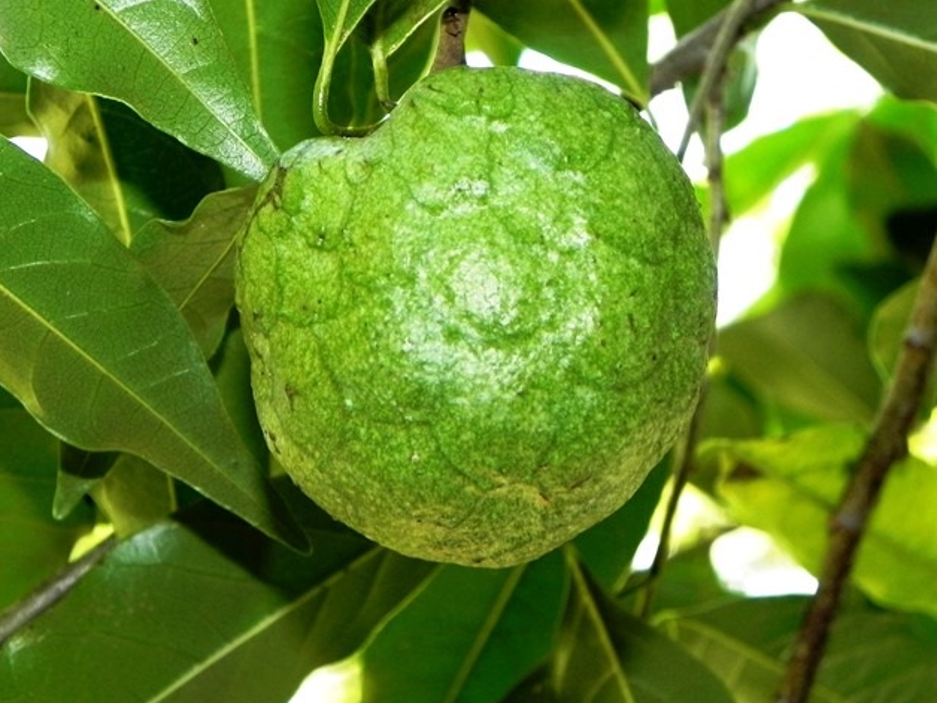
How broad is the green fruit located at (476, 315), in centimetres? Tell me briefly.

The physical width of the green fruit located at (476, 315) comes out to 7.4cm.

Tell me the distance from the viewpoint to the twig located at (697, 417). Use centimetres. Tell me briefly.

The twig located at (697, 417) has a depth from the camera of 44.0cm.

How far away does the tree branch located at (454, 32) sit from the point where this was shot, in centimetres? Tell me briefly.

In this image, the depth of the tree branch located at (454, 32) is roughly 33.4cm.

